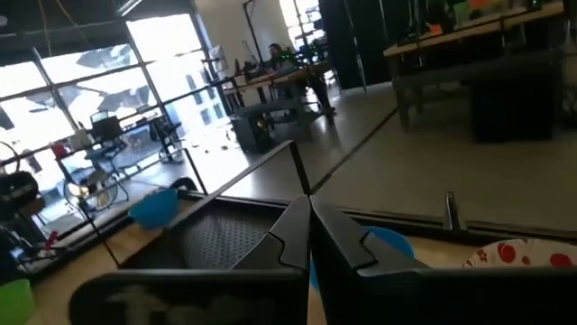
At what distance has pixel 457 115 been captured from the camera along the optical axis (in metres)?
2.985

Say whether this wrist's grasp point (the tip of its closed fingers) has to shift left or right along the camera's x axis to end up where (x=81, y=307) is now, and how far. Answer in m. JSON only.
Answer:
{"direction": "left", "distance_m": 0.036}

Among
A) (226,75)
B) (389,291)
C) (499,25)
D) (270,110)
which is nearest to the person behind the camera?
(389,291)

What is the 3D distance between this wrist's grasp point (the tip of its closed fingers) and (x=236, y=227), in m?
0.466

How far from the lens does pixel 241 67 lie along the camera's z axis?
3967mm

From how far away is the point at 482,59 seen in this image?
2399 millimetres

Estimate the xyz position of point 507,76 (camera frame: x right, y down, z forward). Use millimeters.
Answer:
(1613, -622, 2128)

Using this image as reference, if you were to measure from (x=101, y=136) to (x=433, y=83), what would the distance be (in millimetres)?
3911

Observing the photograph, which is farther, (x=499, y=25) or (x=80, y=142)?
(x=80, y=142)

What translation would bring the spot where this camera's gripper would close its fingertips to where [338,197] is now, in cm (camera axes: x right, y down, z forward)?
(37.6, 25.1, 210.6)

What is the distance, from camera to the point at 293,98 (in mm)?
3483

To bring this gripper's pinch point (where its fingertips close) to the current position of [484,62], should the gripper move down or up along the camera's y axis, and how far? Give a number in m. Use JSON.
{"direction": "up", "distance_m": 0.788}

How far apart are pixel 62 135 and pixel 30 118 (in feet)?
1.219

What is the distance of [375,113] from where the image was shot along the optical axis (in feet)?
12.664

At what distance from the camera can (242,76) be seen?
3755mm

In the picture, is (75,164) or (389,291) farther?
(75,164)

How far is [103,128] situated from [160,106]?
935 mm

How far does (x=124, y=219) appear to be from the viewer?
75.1 cm

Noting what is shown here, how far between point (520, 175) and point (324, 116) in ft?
9.192

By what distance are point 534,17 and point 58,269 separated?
286.6 centimetres

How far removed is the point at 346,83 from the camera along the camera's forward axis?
506.1cm

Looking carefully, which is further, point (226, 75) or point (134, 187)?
point (226, 75)

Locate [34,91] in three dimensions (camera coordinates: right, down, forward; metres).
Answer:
(-3.111, -0.857, 3.579)

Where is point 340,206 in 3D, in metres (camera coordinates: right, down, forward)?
(0.380, 0.321, 2.104)

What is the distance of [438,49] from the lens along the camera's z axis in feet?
8.631

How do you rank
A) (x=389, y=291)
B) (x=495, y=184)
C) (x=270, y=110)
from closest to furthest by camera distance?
(x=389, y=291)
(x=495, y=184)
(x=270, y=110)

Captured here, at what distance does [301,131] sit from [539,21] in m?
2.462
